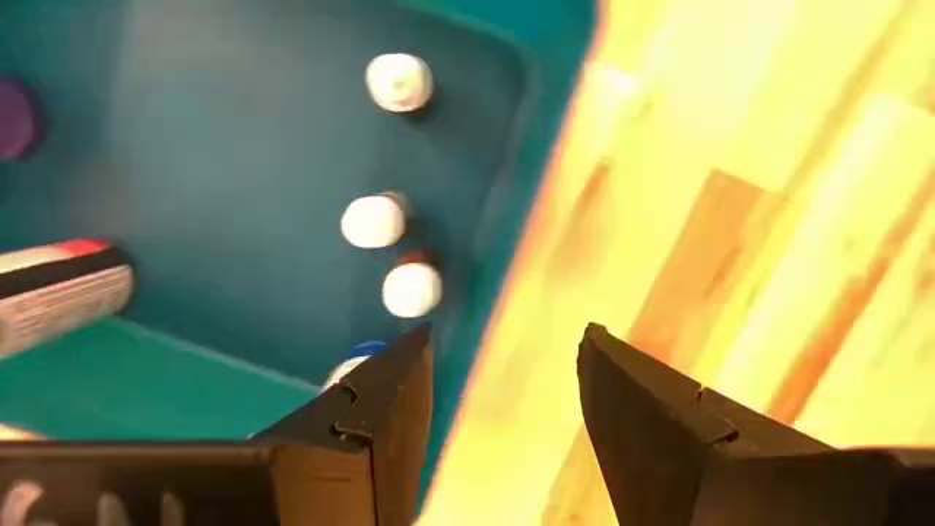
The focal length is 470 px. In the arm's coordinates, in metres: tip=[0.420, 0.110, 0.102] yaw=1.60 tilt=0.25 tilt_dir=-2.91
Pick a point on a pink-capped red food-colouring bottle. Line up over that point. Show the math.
Pink-capped red food-colouring bottle: at (66, 279)
Spot straight below the gripper: (507, 288)
Gap right in the image ≈ -0.164 m
Gap up in the image ≈ 0.009 m
Image right, in the arm's axes = (cos(yaw), sin(yaw)) = (cos(1.60), sin(1.60)) = (-0.029, 1.000)
Image up, in the arm's axes = (-sin(yaw), cos(yaw)) = (-1.000, -0.029)
Move = gap right × image right + gap up × image up = -0.164 × (-0.029, 1.000) + 0.009 × (-1.000, -0.029) = (-0.004, -0.164) m
Goal = tip + move = (0.420, 0.110) + (-0.004, -0.164) = (0.416, -0.054) m
Distance to move = √((-0.004)² + (-0.164)²) = 0.164 m
Already lined up (within 0.02 m)? 0.164 ≥ 0.02, so no
